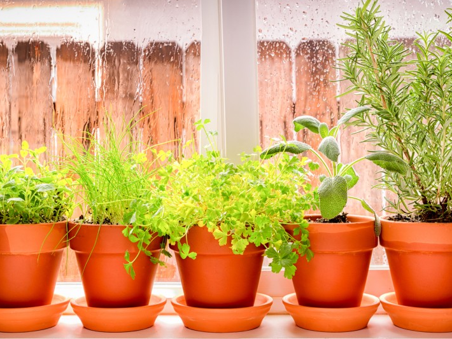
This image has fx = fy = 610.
The spot at pixel (423, 138) and the potted herb plant near (429, 143) sit about one centimetre from each other.
From the lens, the spot at pixel (300, 18) is about seventy-five centimetres away.
The camera is separated from the potted herb plant near (429, 143) by sixty-three centimetres.
In terms of distance to the camera, between the spot at pixel (111, 252) and the spot at pixel (2, 65) the larger belongs to the spot at pixel (2, 65).
The distance from the camera to the spot at pixel (423, 138) is sixty-two centimetres.
The distance from the spot at pixel (300, 18) to the spot at pixel (111, 252) is thirty-seven centimetres.
